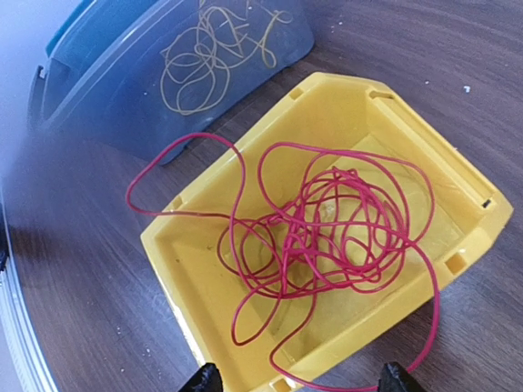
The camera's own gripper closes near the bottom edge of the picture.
From the current fingertip position, the yellow bin located at <482, 227> is reached by moving 73mm right, 39mm up and 35mm forward.
